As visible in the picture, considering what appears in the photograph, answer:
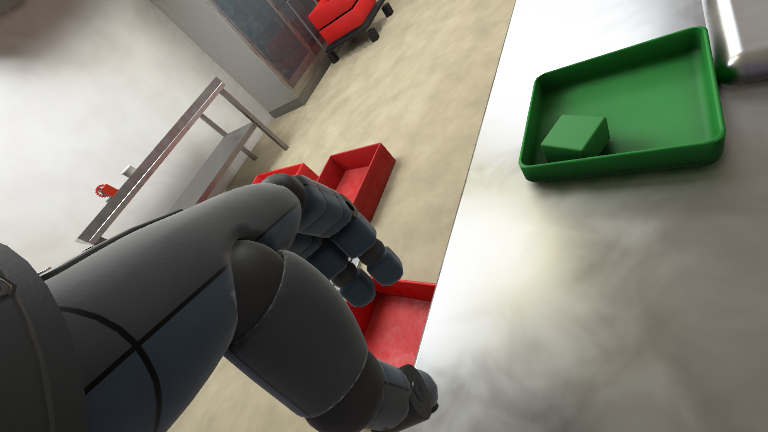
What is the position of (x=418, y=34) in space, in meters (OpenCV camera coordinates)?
(0.337, -1.771, 3.118)

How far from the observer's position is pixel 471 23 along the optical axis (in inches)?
101.93

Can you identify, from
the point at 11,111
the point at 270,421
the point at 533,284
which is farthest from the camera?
the point at 11,111

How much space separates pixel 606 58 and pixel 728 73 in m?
0.090

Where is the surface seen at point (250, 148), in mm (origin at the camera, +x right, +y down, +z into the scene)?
(-1785, -902, 4273)

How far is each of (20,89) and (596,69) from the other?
13.902 ft

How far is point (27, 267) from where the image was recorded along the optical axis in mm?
42

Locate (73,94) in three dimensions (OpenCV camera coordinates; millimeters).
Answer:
(-2913, -1140, 2998)

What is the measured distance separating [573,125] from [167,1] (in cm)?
446.7

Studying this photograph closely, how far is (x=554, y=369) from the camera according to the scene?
0.686ft

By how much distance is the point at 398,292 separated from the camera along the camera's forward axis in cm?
142.5

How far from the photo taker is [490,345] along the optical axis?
0.789 ft

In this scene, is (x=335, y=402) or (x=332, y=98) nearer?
(x=335, y=402)

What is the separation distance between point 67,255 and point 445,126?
3.529 meters

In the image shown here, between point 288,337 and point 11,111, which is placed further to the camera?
point 11,111

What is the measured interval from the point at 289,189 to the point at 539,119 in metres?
0.307

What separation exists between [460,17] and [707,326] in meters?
3.186

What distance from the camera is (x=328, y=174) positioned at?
7.548ft

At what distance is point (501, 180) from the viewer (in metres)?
0.322

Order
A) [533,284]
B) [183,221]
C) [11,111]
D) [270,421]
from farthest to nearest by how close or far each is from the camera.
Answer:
[11,111] > [270,421] > [533,284] > [183,221]

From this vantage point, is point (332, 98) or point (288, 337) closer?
point (288, 337)

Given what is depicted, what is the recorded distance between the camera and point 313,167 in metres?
2.826

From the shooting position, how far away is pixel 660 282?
202 mm
